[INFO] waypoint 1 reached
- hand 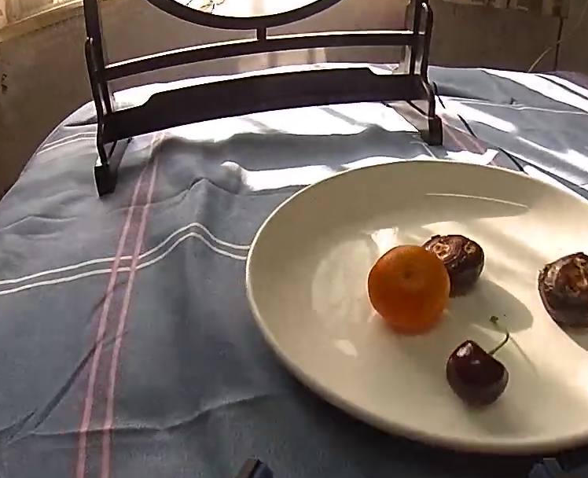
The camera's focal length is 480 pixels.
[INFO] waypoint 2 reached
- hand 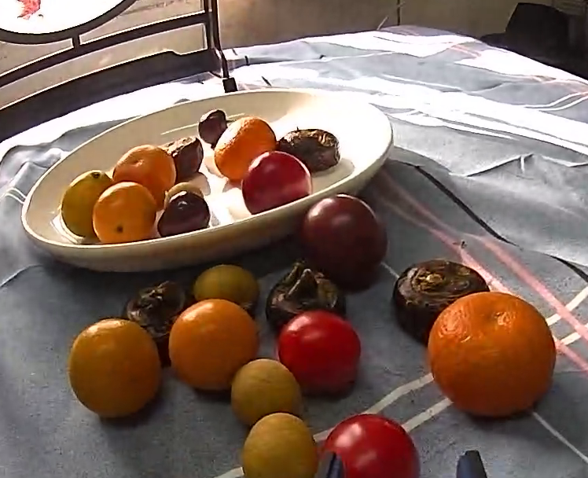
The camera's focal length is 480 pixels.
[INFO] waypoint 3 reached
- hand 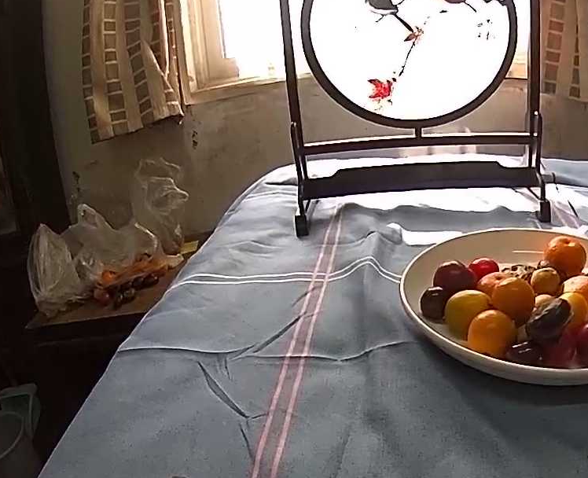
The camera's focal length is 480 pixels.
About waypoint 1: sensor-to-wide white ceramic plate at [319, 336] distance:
24.8 cm
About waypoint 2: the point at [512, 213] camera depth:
26.3 cm
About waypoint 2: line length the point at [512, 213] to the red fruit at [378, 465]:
19.5 cm
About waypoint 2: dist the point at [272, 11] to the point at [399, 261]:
117.3 cm
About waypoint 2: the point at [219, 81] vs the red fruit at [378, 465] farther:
the point at [219, 81]
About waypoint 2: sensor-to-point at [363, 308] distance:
21.3 cm
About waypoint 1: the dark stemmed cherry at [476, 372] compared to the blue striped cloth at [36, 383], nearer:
the dark stemmed cherry
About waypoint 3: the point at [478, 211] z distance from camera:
67.2 cm
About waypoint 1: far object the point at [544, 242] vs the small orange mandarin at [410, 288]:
the point at [544, 242]
